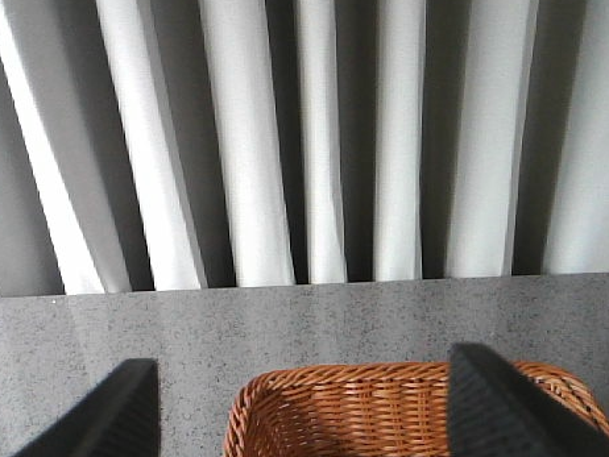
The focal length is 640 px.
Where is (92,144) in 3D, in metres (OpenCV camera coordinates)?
(-0.203, -0.081, 0.628)

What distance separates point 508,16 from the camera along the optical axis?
54.0 centimetres

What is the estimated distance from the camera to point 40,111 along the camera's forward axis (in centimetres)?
58.2

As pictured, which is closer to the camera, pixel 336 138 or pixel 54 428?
pixel 54 428

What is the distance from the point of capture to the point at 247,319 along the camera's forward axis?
25.44 inches

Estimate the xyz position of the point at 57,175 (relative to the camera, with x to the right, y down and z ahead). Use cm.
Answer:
(-23.1, -4.9, 61.3)

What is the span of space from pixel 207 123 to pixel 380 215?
0.647 feet

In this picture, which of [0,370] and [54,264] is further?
[54,264]

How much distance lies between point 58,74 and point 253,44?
0.18 m

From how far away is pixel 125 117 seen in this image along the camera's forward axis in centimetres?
60.2

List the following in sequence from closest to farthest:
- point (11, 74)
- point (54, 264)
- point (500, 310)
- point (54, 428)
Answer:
1. point (54, 428)
2. point (11, 74)
3. point (500, 310)
4. point (54, 264)

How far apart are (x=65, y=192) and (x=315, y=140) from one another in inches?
9.55

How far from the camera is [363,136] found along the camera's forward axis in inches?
24.84

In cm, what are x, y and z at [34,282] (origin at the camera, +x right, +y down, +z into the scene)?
(-29.2, 5.9, 71.1)

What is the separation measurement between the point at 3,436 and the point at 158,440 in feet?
1.62

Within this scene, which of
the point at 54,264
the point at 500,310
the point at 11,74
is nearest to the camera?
the point at 11,74

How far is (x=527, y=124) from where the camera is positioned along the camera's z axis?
0.63 m

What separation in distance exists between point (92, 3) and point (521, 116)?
0.40 m

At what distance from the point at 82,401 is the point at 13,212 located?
0.63m

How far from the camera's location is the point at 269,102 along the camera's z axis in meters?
0.60

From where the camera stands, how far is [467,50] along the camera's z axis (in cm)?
56.6

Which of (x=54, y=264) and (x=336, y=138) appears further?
(x=54, y=264)

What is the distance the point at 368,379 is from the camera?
460 mm
